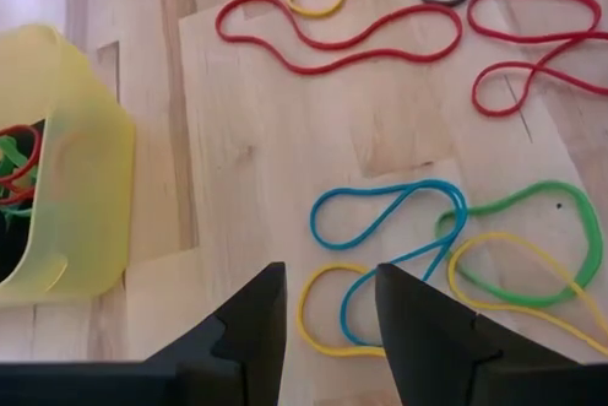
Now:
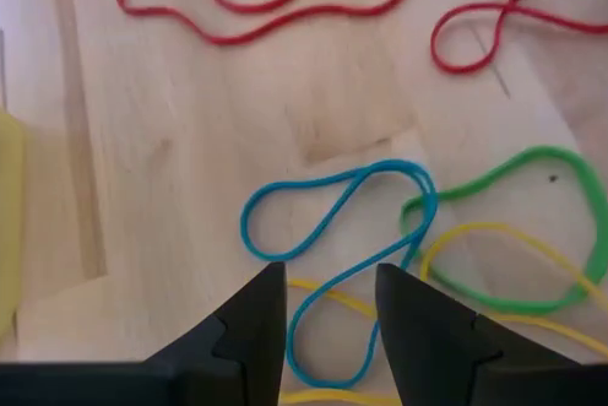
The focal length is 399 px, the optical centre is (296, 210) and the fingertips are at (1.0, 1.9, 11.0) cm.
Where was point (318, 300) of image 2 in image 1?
[367, 281]
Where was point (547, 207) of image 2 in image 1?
[552, 227]
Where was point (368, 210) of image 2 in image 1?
[412, 216]
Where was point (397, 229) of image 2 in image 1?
[433, 234]
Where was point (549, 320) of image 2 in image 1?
[544, 312]
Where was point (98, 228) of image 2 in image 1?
[193, 210]
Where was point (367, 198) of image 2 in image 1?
[412, 207]
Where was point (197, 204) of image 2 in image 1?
[275, 199]
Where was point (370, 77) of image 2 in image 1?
[421, 112]
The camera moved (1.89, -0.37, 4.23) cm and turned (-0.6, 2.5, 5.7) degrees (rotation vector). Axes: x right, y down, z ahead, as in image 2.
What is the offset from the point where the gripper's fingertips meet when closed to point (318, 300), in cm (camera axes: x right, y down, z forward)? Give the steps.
In image 1: (367, 281)
Lens distortion: small
Without the rotation = (367, 281) rotated by (0.6, -2.5, -5.7) degrees = (356, 270)
Shift in x = 356 − 318 = 38 px
Pixels from centre = 356 − 296 = 60 px
Depth = (focal length × move right − pixels from centre × move ahead) ÷ shift = (399 × 1.89 − 60 × 4.23) ÷ 38 = (754.11 − 253.8) ÷ 38 = 500.31 ÷ 38 = 13.2 cm
Right of the camera = (x − centre x) × depth ÷ focal length = (318 − 296) × 13.2 ÷ 399 = 0.7 cm
Down from the camera = (y − centre y) × depth ÷ focal length = (300 − 210) × 13.2 ÷ 399 = 3.0 cm
Offset = (right, down, depth) − fingertips = (0.7, 3.0, 13.2) − (1.0, 1.9, 11.0) = (-0.3, 1.1, 2.2) cm
Between the fingers? no
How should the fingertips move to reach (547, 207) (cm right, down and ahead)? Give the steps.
In image 1: (552, 227)
Lens distortion: small
Without the rotation = (552, 227) rotated by (0.6, -2.5, -5.7) degrees = (528, 198)
Shift in x = 528 − 547 = -19 px
Pixels from centre = 528 − 296 = 232 px
Depth = (focal length × move right − pixels from centre × move ahead) ÷ shift = (399 × 1.89 − 232 × 4.23) ÷ (-19) = (754.11 − 981.36) ÷ (-19) = -227.25 ÷ (-19) = 12.0 cm
Right of the camera = (x − centre x) × depth ÷ focal length = (547 − 296) × 12.0 ÷ 399 = 7.5 cm
Down from the camera = (y − centre y) × depth ÷ focal length = (207 − 210) × 12.0 ÷ 399 = -0.1 cm
Offset = (right, down, depth) − fingertips = (7.5, -0.1, 12.0) − (1.0, 1.9, 11.0) = (6.5, -2.0, 1.0) cm
Between the fingers? no
